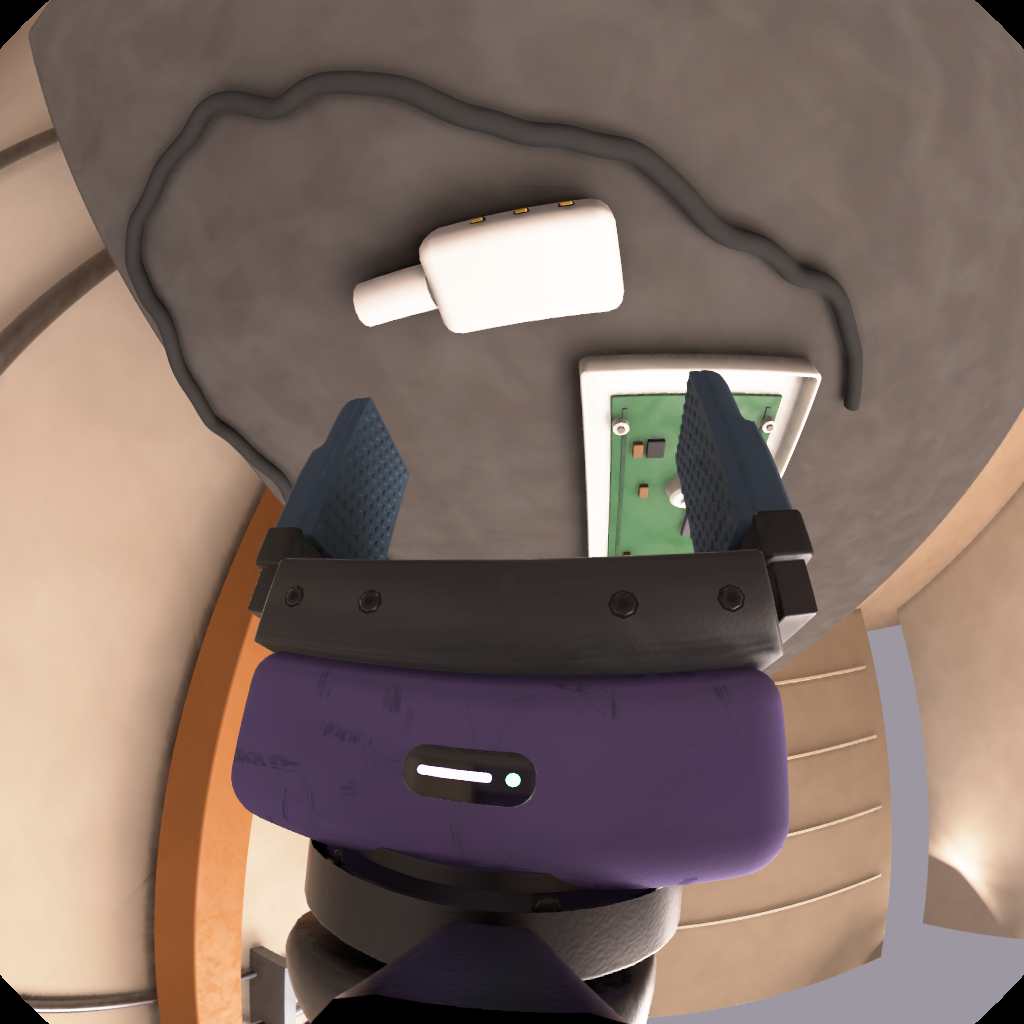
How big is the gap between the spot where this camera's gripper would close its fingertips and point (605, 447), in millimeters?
198

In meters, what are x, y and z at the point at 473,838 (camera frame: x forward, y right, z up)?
(0.044, -0.005, -0.044)

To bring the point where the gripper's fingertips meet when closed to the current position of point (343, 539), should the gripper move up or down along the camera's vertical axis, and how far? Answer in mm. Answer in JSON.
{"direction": "down", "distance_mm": 34}

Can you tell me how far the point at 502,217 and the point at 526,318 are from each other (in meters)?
0.056

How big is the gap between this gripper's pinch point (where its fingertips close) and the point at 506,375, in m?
0.160

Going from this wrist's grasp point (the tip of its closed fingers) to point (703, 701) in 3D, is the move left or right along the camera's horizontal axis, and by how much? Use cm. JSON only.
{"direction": "right", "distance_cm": 2.1}

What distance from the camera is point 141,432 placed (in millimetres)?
743

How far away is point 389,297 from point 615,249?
4.73 inches

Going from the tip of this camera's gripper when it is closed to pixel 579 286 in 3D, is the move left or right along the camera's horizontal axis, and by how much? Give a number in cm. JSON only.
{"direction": "right", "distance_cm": 2.8}

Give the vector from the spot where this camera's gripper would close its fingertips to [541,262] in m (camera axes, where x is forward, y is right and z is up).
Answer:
(0.047, 0.008, 0.093)

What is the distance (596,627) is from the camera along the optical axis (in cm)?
6.1

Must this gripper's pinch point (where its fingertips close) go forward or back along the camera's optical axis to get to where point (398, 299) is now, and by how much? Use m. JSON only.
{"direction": "forward", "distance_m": 0.070}

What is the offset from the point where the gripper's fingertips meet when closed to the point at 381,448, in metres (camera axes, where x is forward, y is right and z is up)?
(0.001, -0.048, -0.007)

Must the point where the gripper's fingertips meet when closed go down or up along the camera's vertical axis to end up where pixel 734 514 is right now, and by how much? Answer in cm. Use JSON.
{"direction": "down", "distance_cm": 2.8}

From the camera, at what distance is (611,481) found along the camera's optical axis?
0.341 metres

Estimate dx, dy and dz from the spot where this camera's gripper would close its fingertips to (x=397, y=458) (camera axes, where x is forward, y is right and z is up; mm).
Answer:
(11, -45, -9)

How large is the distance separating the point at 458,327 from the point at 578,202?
93 mm

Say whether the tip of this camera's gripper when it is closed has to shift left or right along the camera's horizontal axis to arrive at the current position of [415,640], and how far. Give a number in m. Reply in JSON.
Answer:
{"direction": "left", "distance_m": 0.021}

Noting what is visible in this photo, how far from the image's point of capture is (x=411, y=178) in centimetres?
16.6

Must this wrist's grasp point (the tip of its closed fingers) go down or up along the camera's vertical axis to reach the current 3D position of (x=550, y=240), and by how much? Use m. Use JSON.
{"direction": "up", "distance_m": 0.100}
